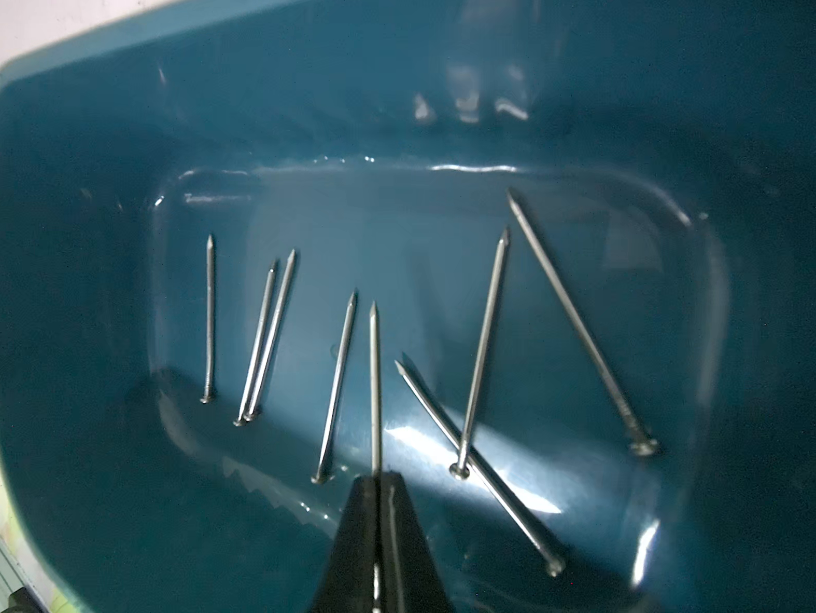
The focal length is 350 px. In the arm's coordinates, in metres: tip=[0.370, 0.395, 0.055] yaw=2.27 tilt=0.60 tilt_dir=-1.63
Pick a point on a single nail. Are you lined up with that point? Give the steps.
Single nail: pixel (375, 378)
Spot straight below the gripper: (416, 441)
Offset right in the picture ~ -0.016 m
Offset up in the picture ~ 0.020 m
Picture right, in the arm's axes = (cos(yaw), sin(yaw)) = (cos(2.27), sin(2.27)) = (-0.644, 0.765)
Picture up, in the arm's axes = (-sin(yaw), cos(yaw)) = (-0.765, -0.644)
Move = offset right * picture right + offset up * picture up = -0.016 * (-0.644, 0.765) + 0.020 * (-0.765, -0.644) = (-0.005, -0.025) m
New position = tip + move = (0.370, 0.395) + (-0.005, -0.025) = (0.365, 0.370) m
Distance to move = sqrt((-0.005)**2 + (-0.025)**2) = 0.025 m
Lined up (within 0.02 m)? 0.025 >= 0.02, so no
